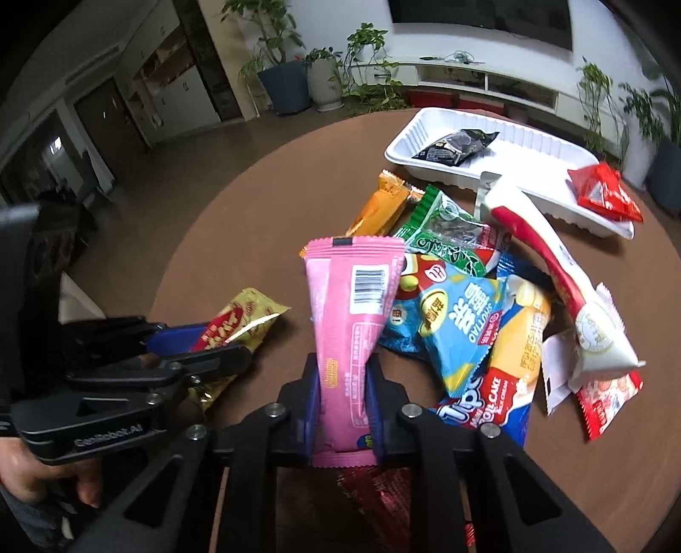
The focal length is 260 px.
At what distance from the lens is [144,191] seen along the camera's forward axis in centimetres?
212.6

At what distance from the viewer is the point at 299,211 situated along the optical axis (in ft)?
0.796

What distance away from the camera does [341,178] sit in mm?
265

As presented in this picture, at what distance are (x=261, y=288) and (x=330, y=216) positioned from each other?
0.296ft

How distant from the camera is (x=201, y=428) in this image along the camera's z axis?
65 millimetres

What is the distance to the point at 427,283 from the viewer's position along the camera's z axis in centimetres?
12.9

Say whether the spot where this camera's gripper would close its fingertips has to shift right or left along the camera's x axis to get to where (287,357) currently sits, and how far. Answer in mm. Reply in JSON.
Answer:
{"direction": "left", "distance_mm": 34}

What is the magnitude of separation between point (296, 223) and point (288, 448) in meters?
0.203

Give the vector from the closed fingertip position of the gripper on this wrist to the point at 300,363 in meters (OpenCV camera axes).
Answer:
(-0.025, 0.005, 0.024)

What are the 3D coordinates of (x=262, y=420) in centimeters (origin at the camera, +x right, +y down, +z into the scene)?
(-2.4, 3.8, 7.0)

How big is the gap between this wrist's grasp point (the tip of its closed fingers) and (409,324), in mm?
41

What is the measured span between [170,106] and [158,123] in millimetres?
617

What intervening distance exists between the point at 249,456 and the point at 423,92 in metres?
2.222

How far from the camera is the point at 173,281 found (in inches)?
8.93

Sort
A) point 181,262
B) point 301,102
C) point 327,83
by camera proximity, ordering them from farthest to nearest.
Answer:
point 301,102
point 327,83
point 181,262

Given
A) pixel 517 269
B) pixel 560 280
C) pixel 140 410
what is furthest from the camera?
pixel 517 269

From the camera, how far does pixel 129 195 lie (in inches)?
91.72

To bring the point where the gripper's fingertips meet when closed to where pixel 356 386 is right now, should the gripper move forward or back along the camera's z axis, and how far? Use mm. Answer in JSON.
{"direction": "back", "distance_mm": 31}

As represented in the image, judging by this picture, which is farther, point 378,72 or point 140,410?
point 378,72

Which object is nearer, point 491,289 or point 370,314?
point 370,314

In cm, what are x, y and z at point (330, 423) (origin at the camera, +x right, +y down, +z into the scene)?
(-0.4, 5.2, 9.8)

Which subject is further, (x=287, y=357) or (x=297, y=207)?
(x=297, y=207)

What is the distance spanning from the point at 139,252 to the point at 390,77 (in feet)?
7.253

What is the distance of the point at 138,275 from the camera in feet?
4.208

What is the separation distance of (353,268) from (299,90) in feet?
8.266

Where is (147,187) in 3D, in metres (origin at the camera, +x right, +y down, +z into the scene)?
(-2.198, -1.222, 2.170)

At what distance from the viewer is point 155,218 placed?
1.620m
